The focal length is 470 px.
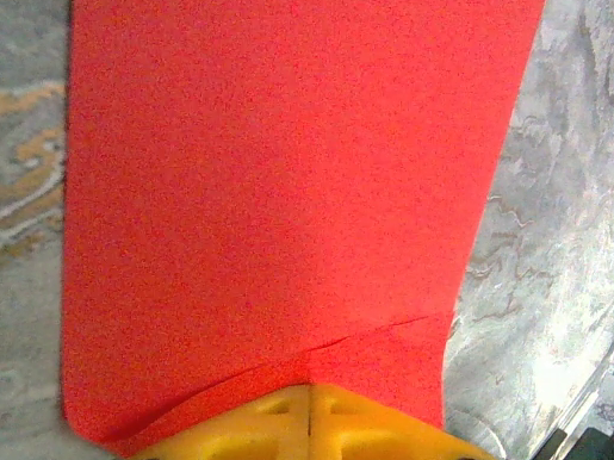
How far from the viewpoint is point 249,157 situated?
0.203ft

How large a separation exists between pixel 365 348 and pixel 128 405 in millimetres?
55

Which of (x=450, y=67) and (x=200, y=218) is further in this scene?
(x=450, y=67)

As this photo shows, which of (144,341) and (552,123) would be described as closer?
(144,341)

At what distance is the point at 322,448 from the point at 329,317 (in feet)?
0.09

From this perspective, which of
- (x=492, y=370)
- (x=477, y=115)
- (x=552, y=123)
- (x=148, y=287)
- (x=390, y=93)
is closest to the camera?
(x=148, y=287)

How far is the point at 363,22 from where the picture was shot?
0.07 m

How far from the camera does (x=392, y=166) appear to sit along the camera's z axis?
87 mm

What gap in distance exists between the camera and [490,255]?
14.3 cm

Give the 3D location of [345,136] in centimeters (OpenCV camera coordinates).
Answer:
(0.6, -1.5, 7.4)

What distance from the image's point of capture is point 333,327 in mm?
91

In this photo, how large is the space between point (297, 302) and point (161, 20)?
0.05 meters

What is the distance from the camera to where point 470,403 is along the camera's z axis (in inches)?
7.34

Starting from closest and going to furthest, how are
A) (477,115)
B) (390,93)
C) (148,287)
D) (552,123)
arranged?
(148,287) → (390,93) → (477,115) → (552,123)

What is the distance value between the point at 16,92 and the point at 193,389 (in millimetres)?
47

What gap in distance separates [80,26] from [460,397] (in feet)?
0.57

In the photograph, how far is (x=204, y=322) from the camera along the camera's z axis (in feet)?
0.22

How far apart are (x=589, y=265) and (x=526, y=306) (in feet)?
0.32

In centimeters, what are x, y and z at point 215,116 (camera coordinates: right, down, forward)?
(-1.1, -1.4, 5.6)

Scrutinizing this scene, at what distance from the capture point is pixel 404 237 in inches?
3.90

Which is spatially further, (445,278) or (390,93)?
(445,278)

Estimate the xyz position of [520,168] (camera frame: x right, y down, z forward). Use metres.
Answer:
(0.061, -0.018, 0.135)

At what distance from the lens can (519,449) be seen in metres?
0.32
